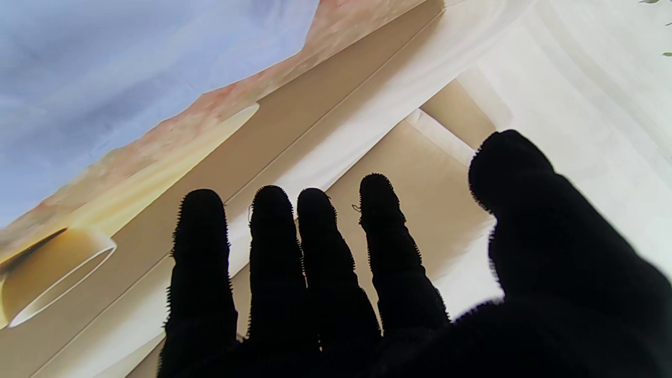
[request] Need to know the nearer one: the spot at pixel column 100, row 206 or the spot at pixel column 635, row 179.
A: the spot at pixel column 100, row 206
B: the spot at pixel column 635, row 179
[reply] A
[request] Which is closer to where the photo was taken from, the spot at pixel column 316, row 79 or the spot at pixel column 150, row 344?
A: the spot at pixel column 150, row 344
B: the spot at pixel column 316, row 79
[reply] A
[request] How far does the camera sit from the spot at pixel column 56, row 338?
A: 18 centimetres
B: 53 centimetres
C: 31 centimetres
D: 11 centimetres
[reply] C
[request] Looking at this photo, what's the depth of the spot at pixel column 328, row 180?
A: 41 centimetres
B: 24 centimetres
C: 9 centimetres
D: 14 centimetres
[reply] A
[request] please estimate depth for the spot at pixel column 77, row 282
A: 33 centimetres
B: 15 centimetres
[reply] A
